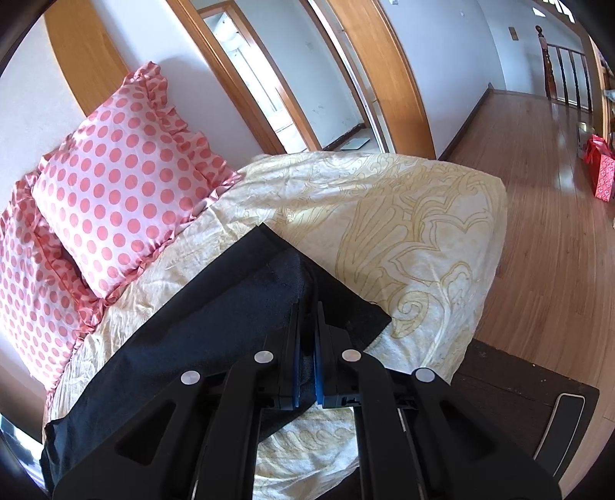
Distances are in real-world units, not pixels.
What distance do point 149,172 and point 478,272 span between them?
505 mm

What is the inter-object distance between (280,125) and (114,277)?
2.314m

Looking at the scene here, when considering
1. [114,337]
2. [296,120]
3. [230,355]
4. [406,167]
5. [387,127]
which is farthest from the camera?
[296,120]

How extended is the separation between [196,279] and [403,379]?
223mm

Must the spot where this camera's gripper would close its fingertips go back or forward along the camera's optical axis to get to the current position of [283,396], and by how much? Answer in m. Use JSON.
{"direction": "back", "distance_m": 0.067}

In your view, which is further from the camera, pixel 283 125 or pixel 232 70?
pixel 283 125

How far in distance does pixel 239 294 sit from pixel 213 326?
0.036 meters

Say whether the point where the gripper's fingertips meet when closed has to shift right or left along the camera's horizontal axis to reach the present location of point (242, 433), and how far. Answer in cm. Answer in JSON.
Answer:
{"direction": "left", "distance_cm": 1.7}

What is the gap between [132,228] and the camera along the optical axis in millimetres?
366

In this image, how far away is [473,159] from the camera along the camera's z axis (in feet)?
3.948

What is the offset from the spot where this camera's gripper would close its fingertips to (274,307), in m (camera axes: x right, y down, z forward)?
(-0.024, 0.003, 0.031)

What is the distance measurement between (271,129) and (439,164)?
59.5 cm

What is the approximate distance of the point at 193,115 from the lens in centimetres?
49.9

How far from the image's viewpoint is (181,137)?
1.413 feet

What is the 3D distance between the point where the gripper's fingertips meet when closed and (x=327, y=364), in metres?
0.055

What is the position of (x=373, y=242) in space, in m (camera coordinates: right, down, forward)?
(0.049, -0.006, 0.173)

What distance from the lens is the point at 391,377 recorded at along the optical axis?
6.8cm

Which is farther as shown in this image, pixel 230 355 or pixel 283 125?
pixel 283 125

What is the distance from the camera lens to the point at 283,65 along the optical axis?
5.993ft

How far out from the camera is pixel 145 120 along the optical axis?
347 millimetres

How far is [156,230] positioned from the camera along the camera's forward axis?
394 millimetres

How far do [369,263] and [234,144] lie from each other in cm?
59.5

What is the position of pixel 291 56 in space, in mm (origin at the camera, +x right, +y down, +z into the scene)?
(-156, -1968, 1819)

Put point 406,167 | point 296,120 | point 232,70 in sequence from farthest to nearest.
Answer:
point 296,120 > point 232,70 > point 406,167

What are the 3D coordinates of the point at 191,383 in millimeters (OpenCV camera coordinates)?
(-37, 42, 61)

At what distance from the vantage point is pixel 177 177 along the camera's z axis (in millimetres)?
400

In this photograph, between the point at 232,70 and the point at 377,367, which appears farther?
the point at 232,70
